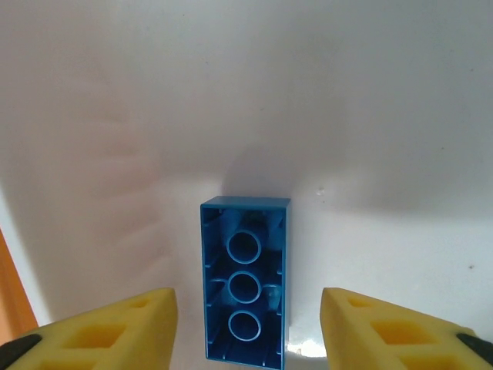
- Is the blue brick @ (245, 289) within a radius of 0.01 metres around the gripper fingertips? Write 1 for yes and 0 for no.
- 0
